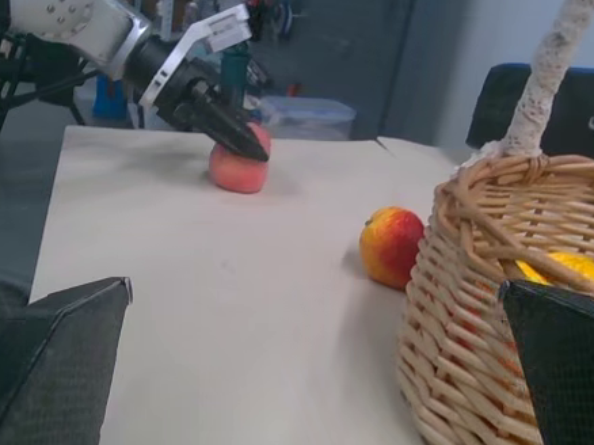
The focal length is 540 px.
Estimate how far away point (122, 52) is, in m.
0.447
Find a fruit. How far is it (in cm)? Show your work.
Location: (392, 231)
Opposite edges: (377, 280), (401, 208)
Apparent span = sqrt((401 - 377)**2 + (280 - 208)**2) = 76 px
True span ~ 5.2 cm
Distance = focal length * true span / apparent span = 540 * 5.2 / 76 = 36.9 cm
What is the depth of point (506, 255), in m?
0.195
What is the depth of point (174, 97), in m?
0.442
